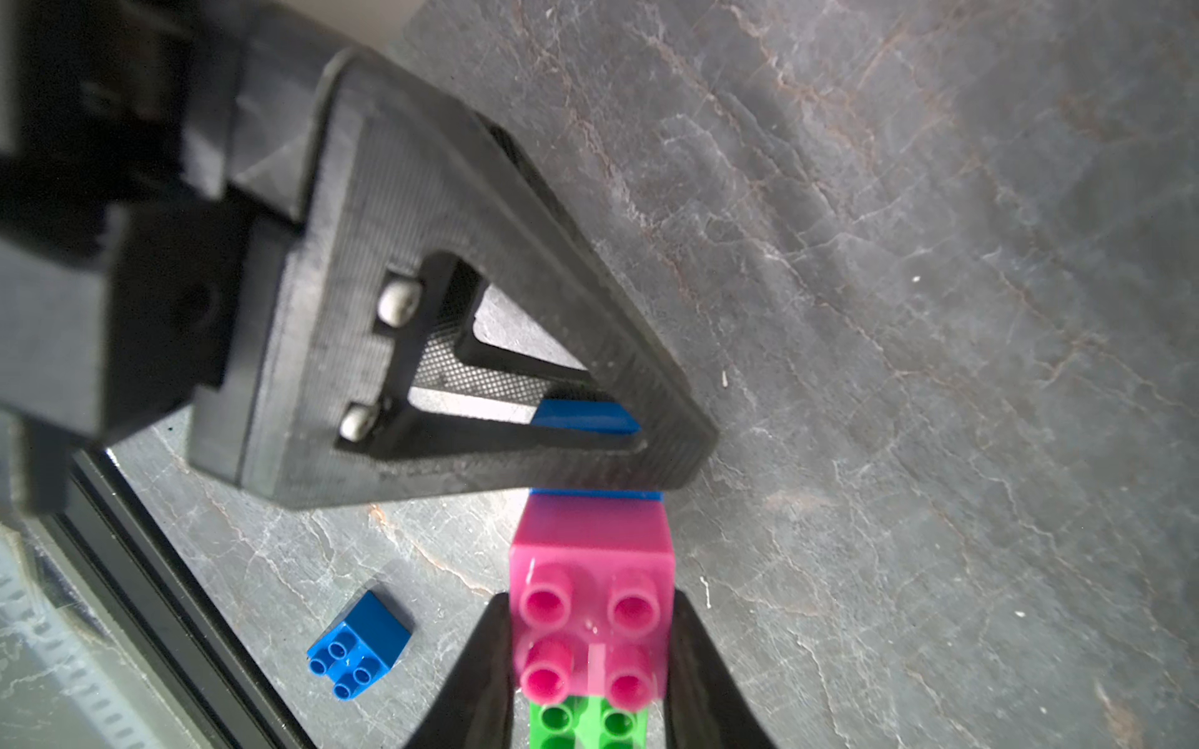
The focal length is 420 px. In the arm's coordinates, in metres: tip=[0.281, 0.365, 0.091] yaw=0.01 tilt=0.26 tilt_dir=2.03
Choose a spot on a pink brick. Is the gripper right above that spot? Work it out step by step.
Pink brick: pixel (593, 550)
Spot straight below the gripper: (591, 613)
Error right in the picture ≈ 0.002 m
Error up in the picture ≈ 0.023 m
Picture right, in the arm's axes = (cos(yaw), sin(yaw)) = (cos(0.01), sin(0.01)) = (1.000, 0.010)
Picture up, in the arm's axes = (-sin(yaw), cos(yaw)) = (-0.010, 1.000)
Move = error right · picture right + error up · picture up = 0.002 · (1.000, 0.010) + 0.023 · (-0.010, 1.000) = (0.002, 0.023) m
Target = tip + move = (0.281, 0.365) + (0.002, 0.023) = (0.283, 0.388) m
Length of the move = √(0.002² + 0.023²) = 0.023 m
Lined up (within 0.02 m)? 0.023 ≥ 0.02, so no
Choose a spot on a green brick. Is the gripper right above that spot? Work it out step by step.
Green brick: pixel (581, 724)
Spot straight below the gripper: (591, 613)
Error right in the picture ≈ -0.001 m
Error up in the picture ≈ -0.020 m
Picture right, in the arm's axes = (cos(yaw), sin(yaw)) = (cos(0.01), sin(0.01)) = (1.000, 0.010)
Picture up, in the arm's axes = (-sin(yaw), cos(yaw)) = (-0.010, 1.000)
Move = error right · picture right + error up · picture up = -0.001 · (1.000, 0.010) + (-0.020) · (-0.010, 1.000) = (-0.001, -0.020) m
Target = tip + move = (0.281, 0.365) + (-0.001, -0.020) = (0.280, 0.345) m
Length of the move = √((-0.001)² + (-0.020)²) = 0.02002 m
Lined up (within 0.02 m)? 0.02002 ≥ 0.02, so no
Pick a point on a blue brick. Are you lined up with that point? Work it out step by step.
Blue brick: pixel (356, 653)
Spot straight below the gripper: (591, 613)
Error right in the picture ≈ -0.119 m
Error up in the picture ≈ -0.095 m
Picture right, in the arm's axes = (cos(yaw), sin(yaw)) = (cos(0.01), sin(0.01)) = (1.000, 0.010)
Picture up, in the arm's axes = (-sin(yaw), cos(yaw)) = (-0.010, 1.000)
Move = error right · picture right + error up · picture up = -0.119 · (1.000, 0.010) + (-0.095) · (-0.010, 1.000) = (-0.118, -0.096) m
Target = tip + move = (0.281, 0.365) + (-0.118, -0.096) = (0.163, 0.269) m
Length of the move = √((-0.118)² + (-0.096)²) = 0.152 m
Lined up (within 0.02 m)? 0.152 ≥ 0.02, so no
